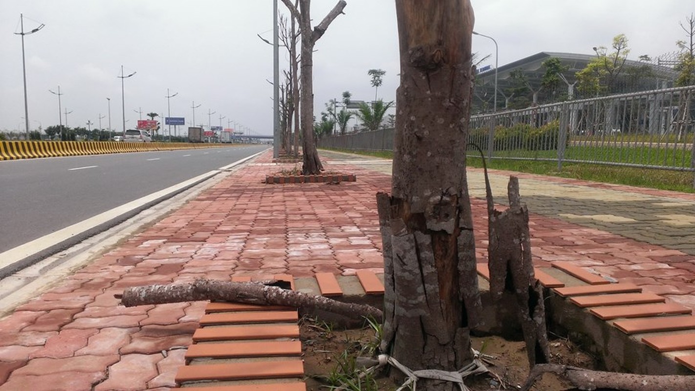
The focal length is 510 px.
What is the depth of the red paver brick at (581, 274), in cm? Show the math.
Edge pixels: (552, 262), (607, 284)
Real size: about 29.8 cm
Apparent size = sqrt((607 - 552)^2 + (284 - 262)^2) = 59 px
Distance from the camera = focal length * real size / apparent size = 510 * 29.8 / 59 = 257.6 cm
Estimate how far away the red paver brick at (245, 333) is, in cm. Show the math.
Edge pixels: (193, 334), (299, 330)
Real size: about 39.3 cm
Apparent size = sqrt((299 - 193)^2 + (334 - 330)^2) = 106 px
Distance from the camera = focal length * real size / apparent size = 510 * 39.3 / 106 = 189.1 cm
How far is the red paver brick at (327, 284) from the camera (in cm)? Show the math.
Edge pixels: (315, 273), (342, 295)
Real size: about 16.9 cm
Apparent size = sqrt((342 - 315)^2 + (295 - 273)^2) = 35 px
Distance from the camera = focal length * real size / apparent size = 510 * 16.9 / 35 = 246.3 cm
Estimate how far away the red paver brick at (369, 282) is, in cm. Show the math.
Edge pixels: (363, 269), (377, 294)
Real size: about 14.3 cm
Apparent size = sqrt((377 - 363)^2 + (294 - 269)^2) = 29 px
Distance from the camera = focal length * real size / apparent size = 510 * 14.3 / 29 = 251.5 cm
